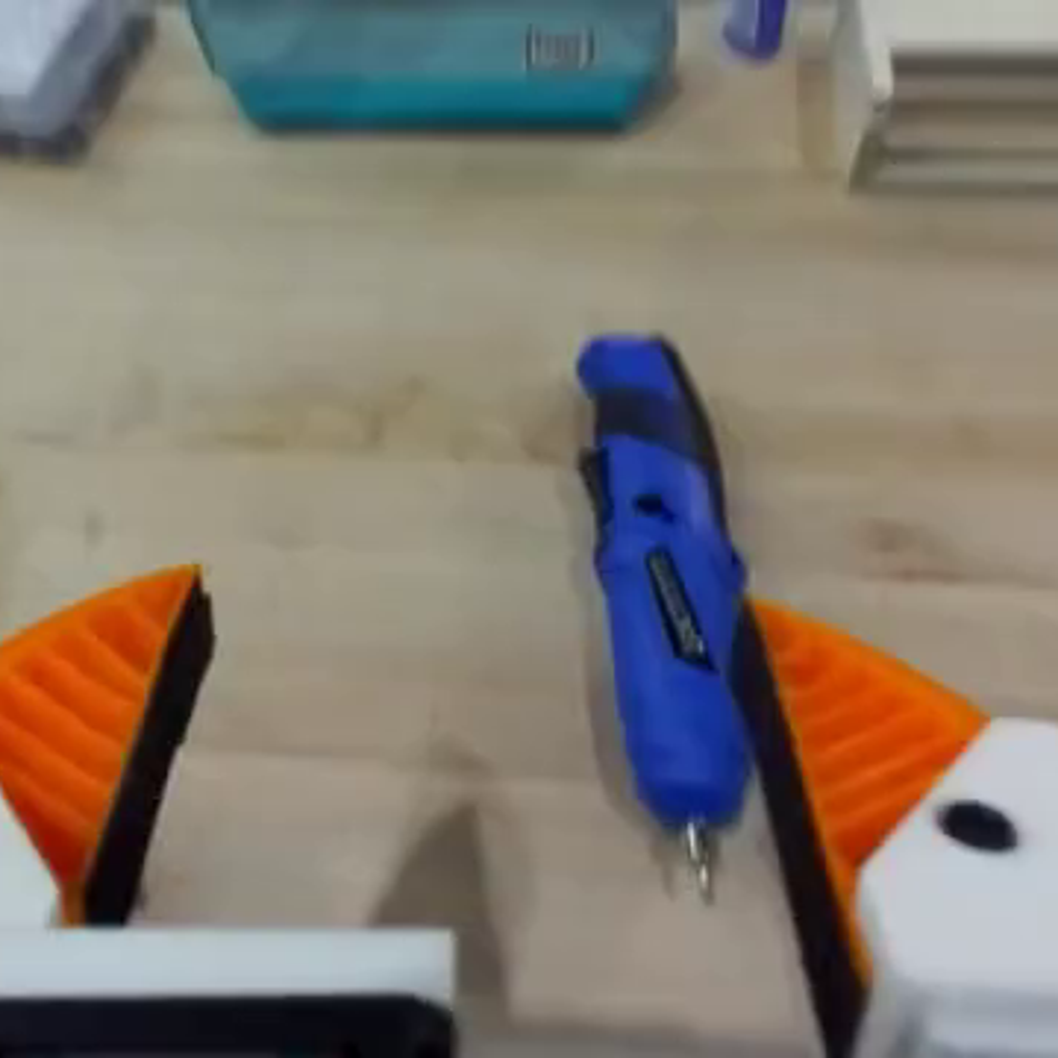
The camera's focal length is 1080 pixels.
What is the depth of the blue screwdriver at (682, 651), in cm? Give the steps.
Actual span ≈ 20.8 cm
Endpoints: (633, 337), (716, 863)
Span in the image = √((716 − 633)² + (863 − 337)²) = 533 px
Distance from the camera = focal length × actual span / span in the image = 1080 × 20.8 / 533 = 42.1 cm
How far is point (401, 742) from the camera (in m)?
0.407
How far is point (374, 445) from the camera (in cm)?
47.2
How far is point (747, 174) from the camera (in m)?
0.536
